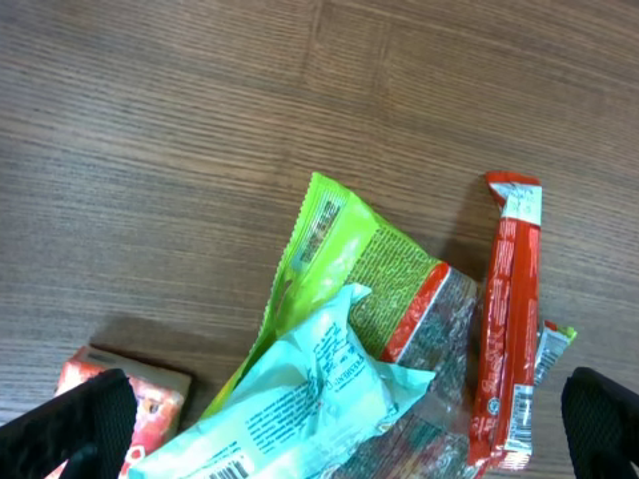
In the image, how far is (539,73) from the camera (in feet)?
0.76

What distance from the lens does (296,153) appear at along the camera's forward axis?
0.716ft

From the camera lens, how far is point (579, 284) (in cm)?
25.1

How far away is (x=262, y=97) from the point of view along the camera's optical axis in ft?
0.70

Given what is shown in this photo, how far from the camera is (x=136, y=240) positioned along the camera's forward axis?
0.21m

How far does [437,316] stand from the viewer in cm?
21.7

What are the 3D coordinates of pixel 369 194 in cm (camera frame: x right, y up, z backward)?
(2.6, 2.3, -22.6)

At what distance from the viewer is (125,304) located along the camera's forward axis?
214mm

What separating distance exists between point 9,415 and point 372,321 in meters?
0.18

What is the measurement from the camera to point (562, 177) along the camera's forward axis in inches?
9.49

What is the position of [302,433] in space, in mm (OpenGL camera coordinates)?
(-7, -81, -180)

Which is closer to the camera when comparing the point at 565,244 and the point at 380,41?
the point at 380,41

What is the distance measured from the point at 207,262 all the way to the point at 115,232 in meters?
0.04

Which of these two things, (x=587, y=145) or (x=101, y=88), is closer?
(x=101, y=88)

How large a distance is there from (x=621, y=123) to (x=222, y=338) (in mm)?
258

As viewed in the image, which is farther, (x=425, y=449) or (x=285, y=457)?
(x=425, y=449)

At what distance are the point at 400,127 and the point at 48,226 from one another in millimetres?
175

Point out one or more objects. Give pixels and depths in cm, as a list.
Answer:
- green packet (350, 260): 21.1 cm
- pale teal pouch (310, 391): 18.0 cm
- red stick wrapper (507, 319): 21.0 cm
